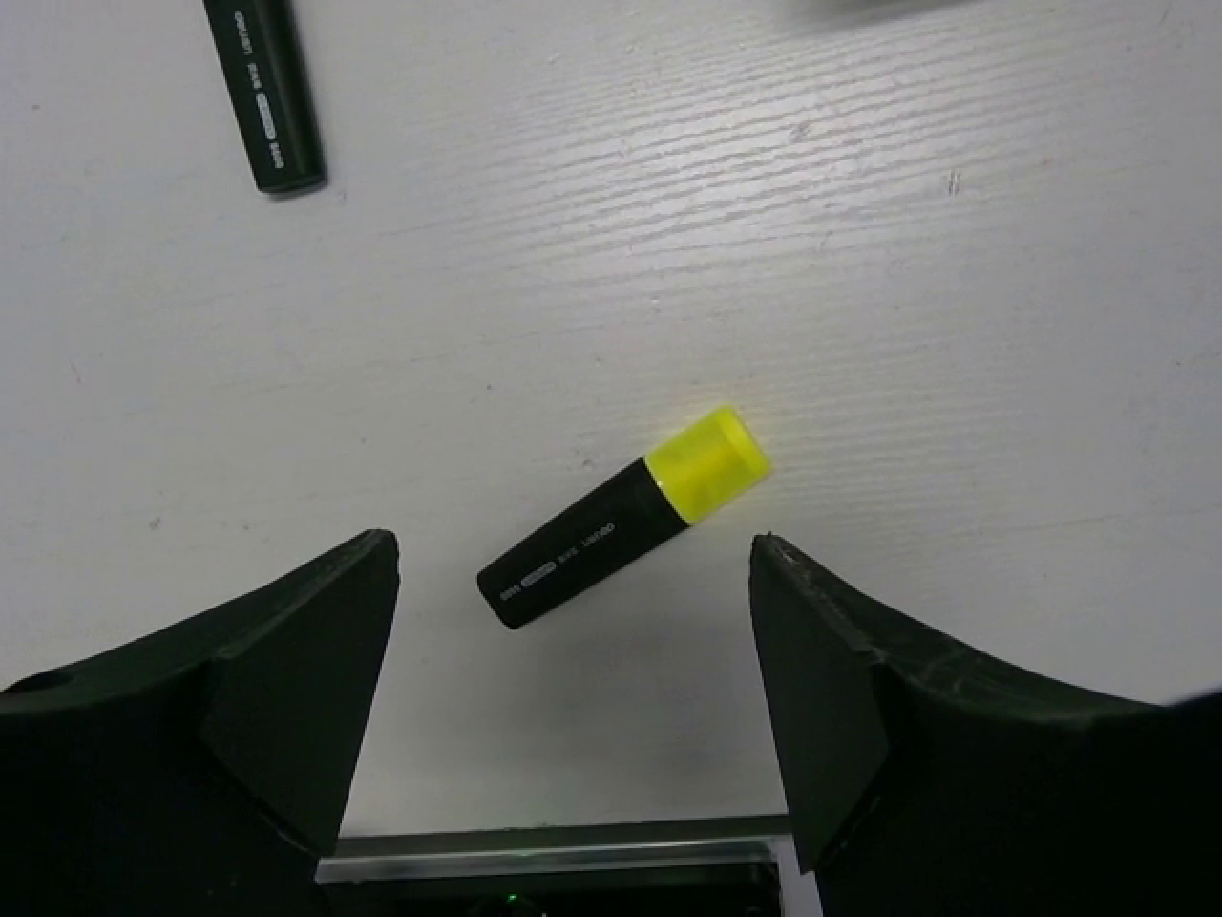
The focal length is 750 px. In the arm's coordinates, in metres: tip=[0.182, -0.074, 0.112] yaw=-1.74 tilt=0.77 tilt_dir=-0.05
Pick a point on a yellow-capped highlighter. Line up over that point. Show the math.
Yellow-capped highlighter: pixel (711, 463)
Where the gripper would land: (616, 483)
Offset right in the image ≈ 0.029 m
Offset up in the image ≈ 0.008 m
Image right, in the arm's axes = (cos(yaw), sin(yaw)) = (cos(-1.74), sin(-1.74)) = (-0.168, -0.986)
Image up, in the arm's axes = (-sin(yaw), cos(yaw)) = (0.986, -0.168)
Move = offset right × image right + offset up × image up = 0.029 × (-0.168, -0.986) + 0.008 × (0.986, -0.168) = (0.003, -0.030) m
Goal = tip + move = (0.182, -0.074) + (0.003, -0.030) = (0.185, -0.104) m
Distance to move = √(0.003² + (-0.030)²) = 0.030 m
Already lined up (within 0.02 m)? 0.030 ≥ 0.02, so no
